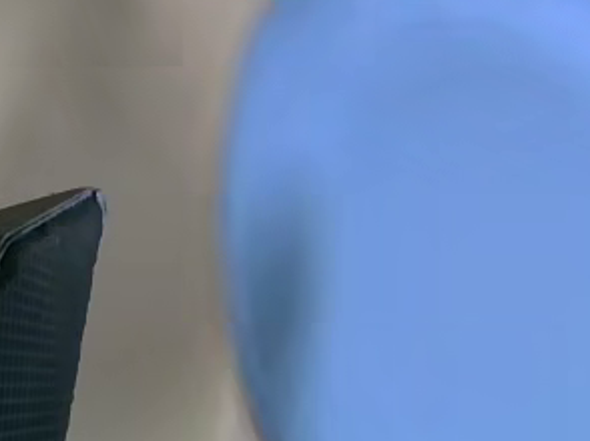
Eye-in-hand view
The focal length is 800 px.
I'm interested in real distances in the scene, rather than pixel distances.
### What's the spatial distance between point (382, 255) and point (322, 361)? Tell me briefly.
About 3.2 cm apart.

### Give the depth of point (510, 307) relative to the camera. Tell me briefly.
Roughly 19.7 cm from the viewpoint.

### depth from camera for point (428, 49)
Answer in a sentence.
Point (428, 49) sits about 20.8 cm away.

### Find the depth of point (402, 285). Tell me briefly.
18.3 cm, roughly.

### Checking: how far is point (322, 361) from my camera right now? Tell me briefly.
16.5 cm, roughly.

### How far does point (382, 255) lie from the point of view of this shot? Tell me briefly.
Looks like 18.4 cm.

